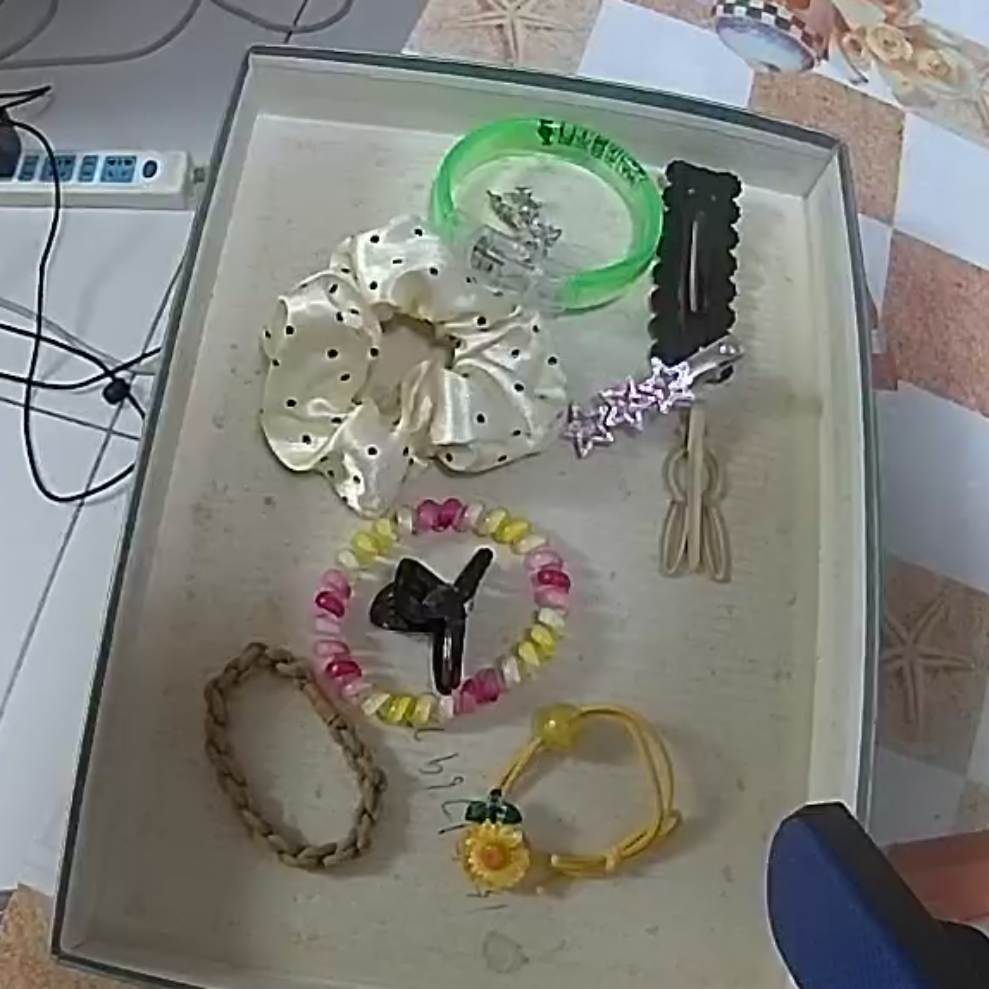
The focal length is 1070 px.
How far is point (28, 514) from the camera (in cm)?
92.1
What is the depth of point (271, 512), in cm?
31.6
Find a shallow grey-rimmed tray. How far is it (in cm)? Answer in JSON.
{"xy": [760, 674], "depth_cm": 30.0}
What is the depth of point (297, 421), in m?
0.301
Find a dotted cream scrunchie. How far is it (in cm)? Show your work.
Location: (483, 386)
Endpoints: (349, 237), (437, 464)
Apparent size = √((437 − 349)² + (464 − 237)²) = 243 px
True size ≈ 7.2 cm
Distance = focal length × true size ÷ apparent size = 1070 × 7.2 ÷ 243 = 31.7 cm
